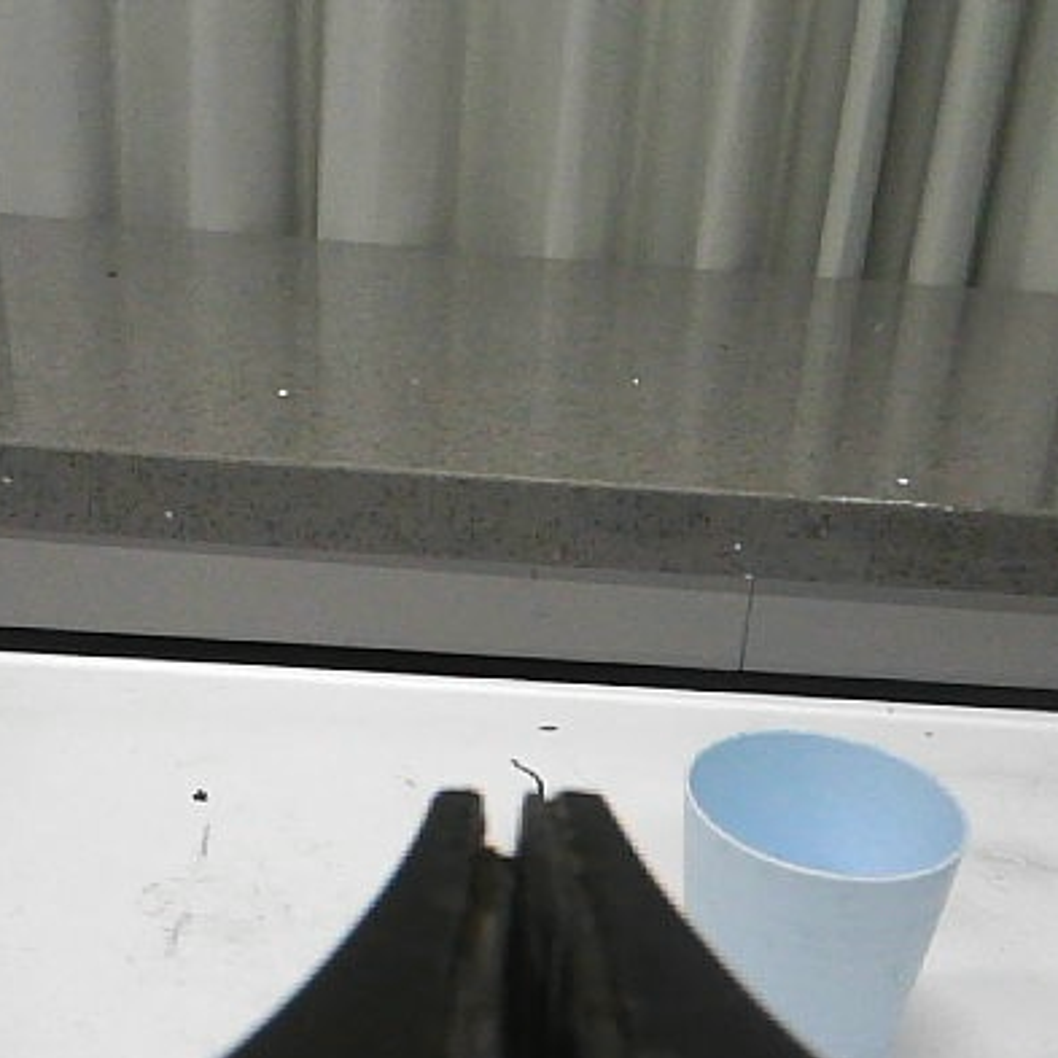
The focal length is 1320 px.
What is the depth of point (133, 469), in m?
0.557
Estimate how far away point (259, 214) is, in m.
1.065
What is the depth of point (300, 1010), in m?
0.082
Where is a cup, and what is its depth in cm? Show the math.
Location: (819, 887)
Edge pixels: (686, 845), (929, 940)
Size in the image = √((929 - 686)² + (940 - 845)²) = 261 px
Real size ≈ 6.6 cm
Distance from the camera = focal length · real size / size in the image = 1320 · 6.6 / 261 = 33.4 cm
